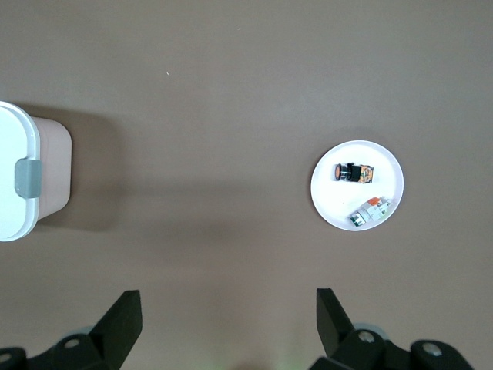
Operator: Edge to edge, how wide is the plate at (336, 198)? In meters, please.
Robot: 0.187
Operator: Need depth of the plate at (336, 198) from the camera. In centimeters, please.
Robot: 61.8
